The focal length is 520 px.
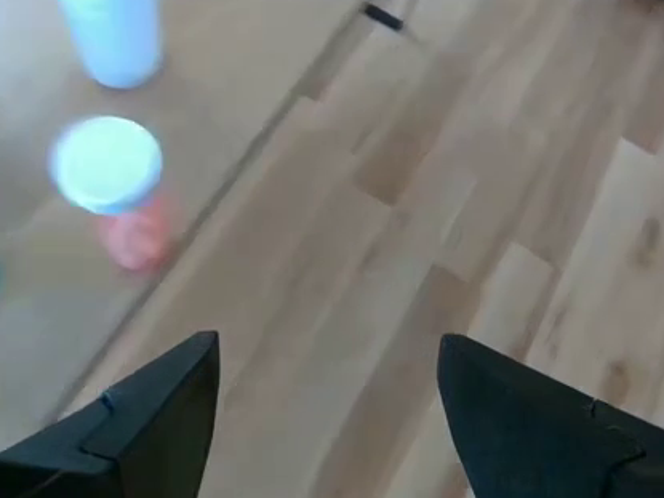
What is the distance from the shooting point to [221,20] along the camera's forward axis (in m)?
0.234

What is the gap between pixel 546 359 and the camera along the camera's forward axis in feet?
1.210

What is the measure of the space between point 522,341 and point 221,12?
0.285 metres

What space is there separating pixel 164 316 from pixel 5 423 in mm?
169

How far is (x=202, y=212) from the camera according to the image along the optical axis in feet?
0.657

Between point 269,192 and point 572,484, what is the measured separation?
32.3 cm

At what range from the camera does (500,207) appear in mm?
407

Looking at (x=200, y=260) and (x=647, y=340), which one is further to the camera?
(x=647, y=340)

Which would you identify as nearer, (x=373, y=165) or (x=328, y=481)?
(x=328, y=481)

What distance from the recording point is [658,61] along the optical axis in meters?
0.497

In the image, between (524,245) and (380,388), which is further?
(524,245)

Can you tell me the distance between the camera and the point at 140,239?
170 millimetres

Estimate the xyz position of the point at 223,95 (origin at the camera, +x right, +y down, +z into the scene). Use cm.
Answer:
(-4.7, -6.5, 22.0)

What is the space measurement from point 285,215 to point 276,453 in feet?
0.526

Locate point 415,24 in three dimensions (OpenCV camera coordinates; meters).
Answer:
(0.070, -0.192, 0.457)

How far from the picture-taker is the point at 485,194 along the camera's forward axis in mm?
408

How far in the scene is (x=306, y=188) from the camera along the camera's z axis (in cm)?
38.0

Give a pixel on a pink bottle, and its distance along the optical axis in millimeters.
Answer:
(116,194), 131 millimeters
